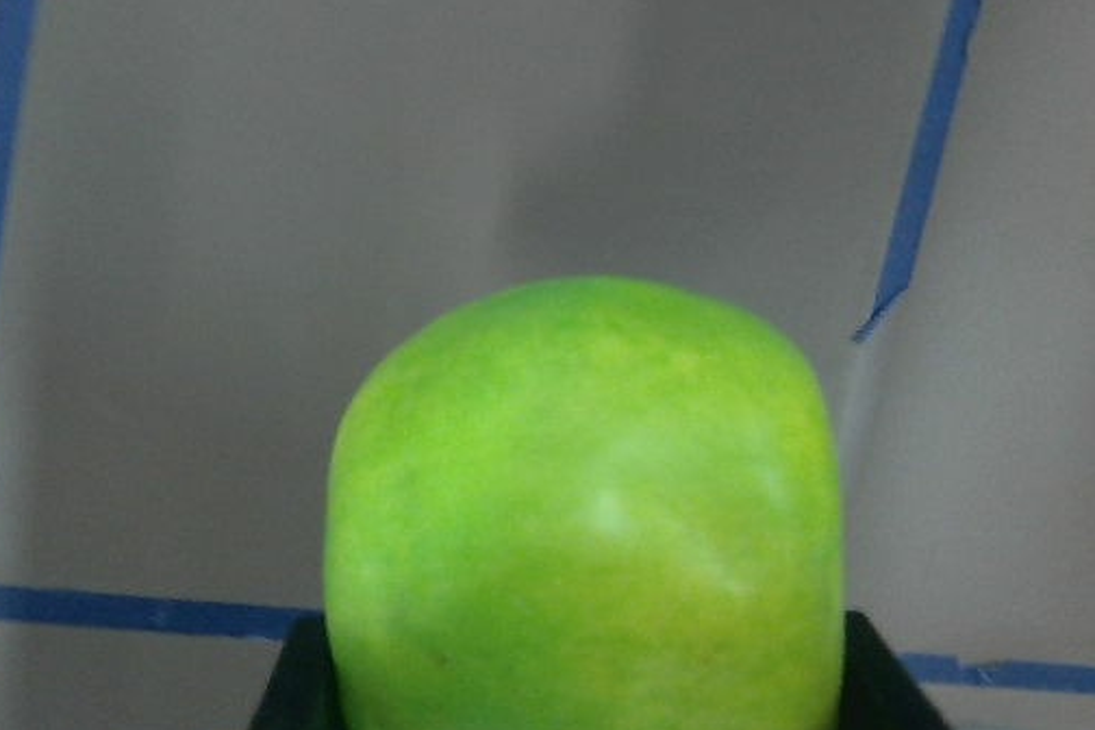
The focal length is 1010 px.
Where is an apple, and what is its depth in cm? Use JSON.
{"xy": [585, 561], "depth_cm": 12.9}
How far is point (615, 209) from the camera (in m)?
0.28
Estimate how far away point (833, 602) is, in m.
0.14
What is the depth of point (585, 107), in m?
0.27
